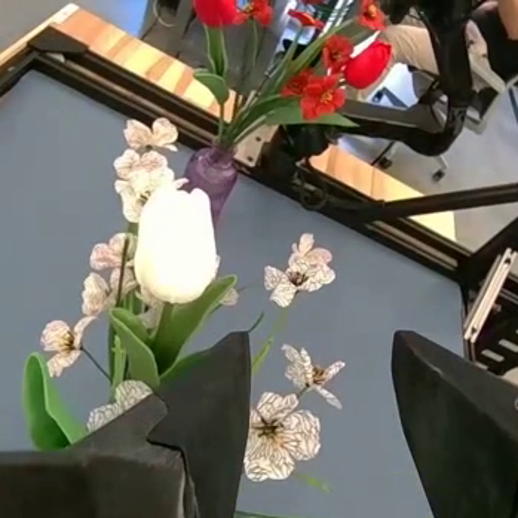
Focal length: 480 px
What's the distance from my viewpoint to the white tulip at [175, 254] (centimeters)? about 18.7 cm
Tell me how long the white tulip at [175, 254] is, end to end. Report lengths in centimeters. about 4.5 cm
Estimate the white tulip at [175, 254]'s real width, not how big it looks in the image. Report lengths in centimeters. about 3.0 cm
